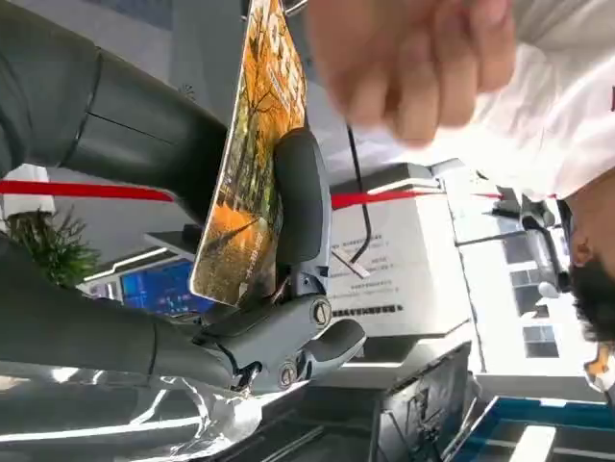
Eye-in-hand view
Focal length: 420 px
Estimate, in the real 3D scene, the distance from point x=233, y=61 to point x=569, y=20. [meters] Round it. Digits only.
0.90
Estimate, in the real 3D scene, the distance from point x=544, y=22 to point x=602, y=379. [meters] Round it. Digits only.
1.43
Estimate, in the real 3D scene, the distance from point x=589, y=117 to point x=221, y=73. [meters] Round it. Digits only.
0.94
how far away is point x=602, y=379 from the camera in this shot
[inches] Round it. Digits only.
60
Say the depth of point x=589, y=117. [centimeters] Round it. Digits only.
59
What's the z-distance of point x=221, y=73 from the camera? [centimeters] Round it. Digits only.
121
